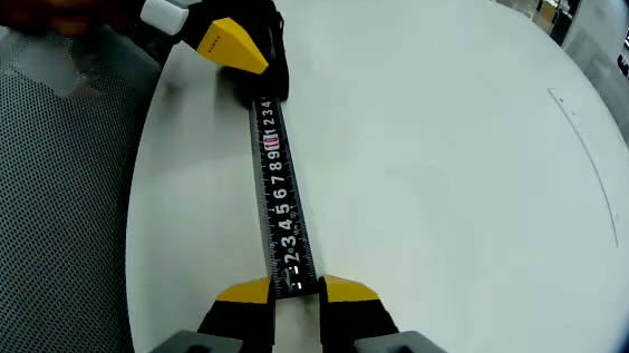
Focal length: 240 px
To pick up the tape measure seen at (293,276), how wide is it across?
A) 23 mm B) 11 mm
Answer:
A
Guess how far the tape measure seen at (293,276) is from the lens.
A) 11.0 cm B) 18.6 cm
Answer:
A
